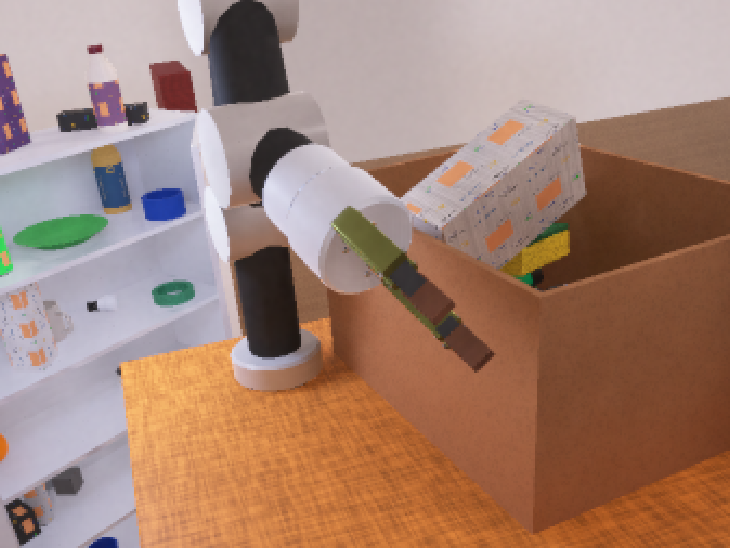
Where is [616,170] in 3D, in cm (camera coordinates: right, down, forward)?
(27.5, -11.1, 88.0)

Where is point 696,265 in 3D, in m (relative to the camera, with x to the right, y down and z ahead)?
(0.259, -0.005, 0.619)

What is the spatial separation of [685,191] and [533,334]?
1.066ft

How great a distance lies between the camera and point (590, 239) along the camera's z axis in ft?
3.09

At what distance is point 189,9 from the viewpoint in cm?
73.0

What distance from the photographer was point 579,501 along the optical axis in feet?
2.14

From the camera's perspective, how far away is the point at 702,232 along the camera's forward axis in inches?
31.11

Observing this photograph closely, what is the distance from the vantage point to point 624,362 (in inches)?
24.36

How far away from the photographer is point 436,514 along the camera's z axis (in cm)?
67.1

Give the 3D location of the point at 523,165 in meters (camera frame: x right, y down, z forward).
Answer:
(0.142, -0.095, 0.718)

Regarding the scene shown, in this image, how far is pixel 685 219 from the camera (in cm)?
80.7

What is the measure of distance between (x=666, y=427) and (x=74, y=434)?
1.43m

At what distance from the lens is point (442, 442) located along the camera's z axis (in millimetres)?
751

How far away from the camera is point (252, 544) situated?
65.0 cm
